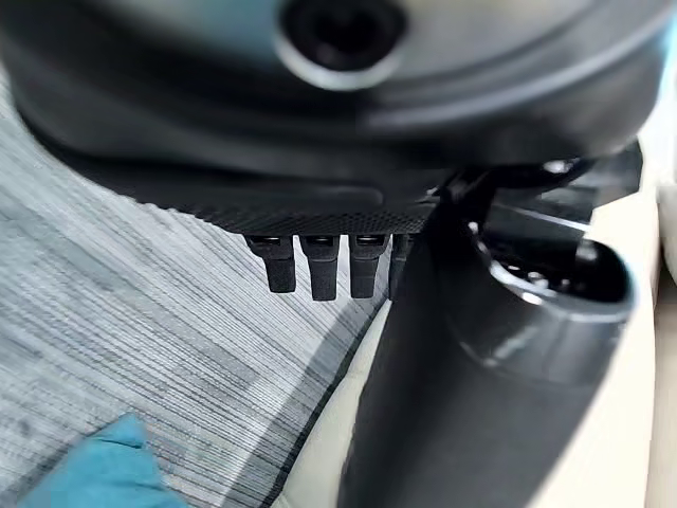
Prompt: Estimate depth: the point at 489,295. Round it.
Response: Approximately 6 cm.

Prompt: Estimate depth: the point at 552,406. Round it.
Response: Approximately 6 cm.

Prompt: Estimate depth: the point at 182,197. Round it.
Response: Approximately 7 cm.

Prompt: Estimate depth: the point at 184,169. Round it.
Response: Approximately 6 cm.

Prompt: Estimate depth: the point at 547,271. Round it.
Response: Approximately 7 cm.

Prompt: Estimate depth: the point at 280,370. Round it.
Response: Approximately 59 cm.

